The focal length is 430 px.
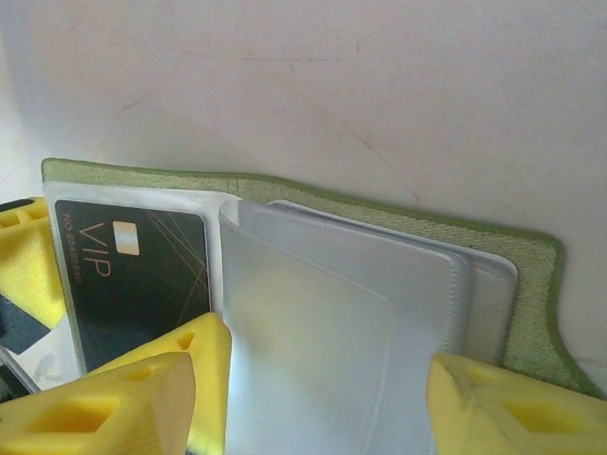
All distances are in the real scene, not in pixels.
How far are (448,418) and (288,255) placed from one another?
61 mm

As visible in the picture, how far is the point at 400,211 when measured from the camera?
102 mm

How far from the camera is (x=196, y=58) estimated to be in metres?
0.13

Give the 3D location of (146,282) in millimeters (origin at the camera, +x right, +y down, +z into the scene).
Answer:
(-54, 19, 147)

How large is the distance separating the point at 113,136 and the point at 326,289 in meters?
0.12

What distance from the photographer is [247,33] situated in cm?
11.8

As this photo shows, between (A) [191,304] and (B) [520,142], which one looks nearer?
(B) [520,142]

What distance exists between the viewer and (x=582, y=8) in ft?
0.23

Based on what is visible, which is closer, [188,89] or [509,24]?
[509,24]

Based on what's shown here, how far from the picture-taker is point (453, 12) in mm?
83

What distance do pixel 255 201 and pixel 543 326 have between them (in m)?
0.08

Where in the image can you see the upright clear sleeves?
(329, 329)

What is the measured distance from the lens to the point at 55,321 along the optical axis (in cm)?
19.3

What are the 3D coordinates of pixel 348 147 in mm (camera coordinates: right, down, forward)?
(11, -20, 107)

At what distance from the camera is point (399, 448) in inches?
4.69

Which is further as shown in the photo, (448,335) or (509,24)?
(448,335)

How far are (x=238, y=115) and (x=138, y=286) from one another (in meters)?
0.07

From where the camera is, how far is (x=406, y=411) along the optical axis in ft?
0.37
